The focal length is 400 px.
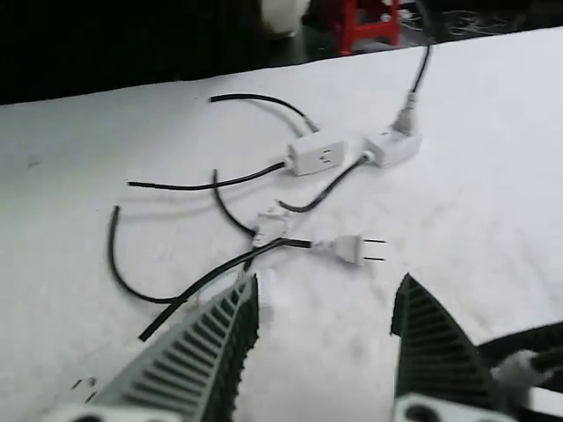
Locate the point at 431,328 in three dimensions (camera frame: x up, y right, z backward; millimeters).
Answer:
(-29, 37, -95)

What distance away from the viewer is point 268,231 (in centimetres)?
26.2

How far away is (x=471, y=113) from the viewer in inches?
13.49

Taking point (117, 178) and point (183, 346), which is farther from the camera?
point (117, 178)

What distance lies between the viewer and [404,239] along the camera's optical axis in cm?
26.2

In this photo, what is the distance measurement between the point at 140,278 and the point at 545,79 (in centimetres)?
39.4

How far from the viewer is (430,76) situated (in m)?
0.376

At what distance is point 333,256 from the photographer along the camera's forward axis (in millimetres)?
259

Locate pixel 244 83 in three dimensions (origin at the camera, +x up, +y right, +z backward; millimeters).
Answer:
(116, -27, -377)

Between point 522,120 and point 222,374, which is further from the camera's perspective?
point 522,120

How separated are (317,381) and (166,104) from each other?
0.264 m

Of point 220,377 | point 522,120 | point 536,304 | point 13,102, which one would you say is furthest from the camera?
point 13,102

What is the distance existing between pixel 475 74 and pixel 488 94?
1.18 inches

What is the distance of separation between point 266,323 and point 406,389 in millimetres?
159

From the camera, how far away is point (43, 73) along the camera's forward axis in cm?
39.2

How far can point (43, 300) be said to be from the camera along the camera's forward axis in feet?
0.808

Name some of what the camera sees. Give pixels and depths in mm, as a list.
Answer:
- table [493, 202]: 284 mm

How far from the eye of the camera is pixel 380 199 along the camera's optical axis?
0.283 m
